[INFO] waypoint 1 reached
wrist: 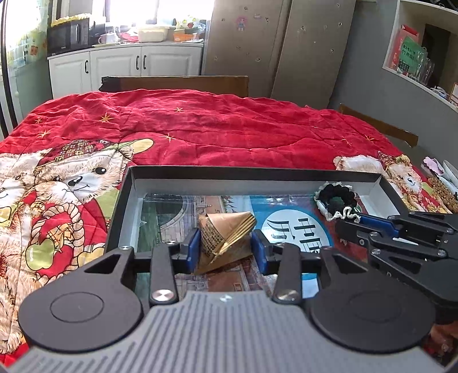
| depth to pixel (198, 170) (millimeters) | 197 |
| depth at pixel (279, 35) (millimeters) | 1030 |
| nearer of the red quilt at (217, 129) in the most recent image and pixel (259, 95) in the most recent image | red quilt at (217, 129) in the most recent image |
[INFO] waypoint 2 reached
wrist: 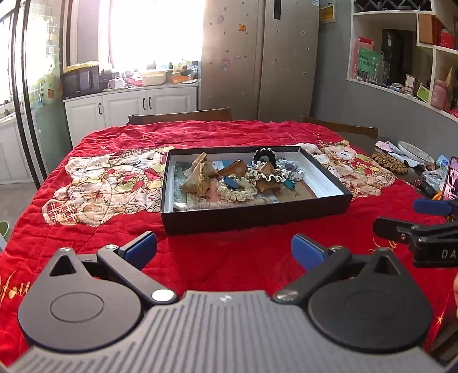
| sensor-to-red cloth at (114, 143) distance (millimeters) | 578 |
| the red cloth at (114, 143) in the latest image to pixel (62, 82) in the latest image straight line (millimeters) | 1792 |
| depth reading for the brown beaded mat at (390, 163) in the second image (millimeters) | 581 |
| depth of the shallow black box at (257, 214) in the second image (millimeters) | 301 |
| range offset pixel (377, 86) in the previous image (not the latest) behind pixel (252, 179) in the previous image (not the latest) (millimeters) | 735 |
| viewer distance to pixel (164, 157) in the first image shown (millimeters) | 261 |
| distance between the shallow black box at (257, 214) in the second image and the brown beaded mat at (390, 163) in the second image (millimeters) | 609 |
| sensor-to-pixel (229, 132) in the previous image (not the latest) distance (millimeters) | 336 |
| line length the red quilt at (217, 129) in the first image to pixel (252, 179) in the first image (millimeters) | 154 |
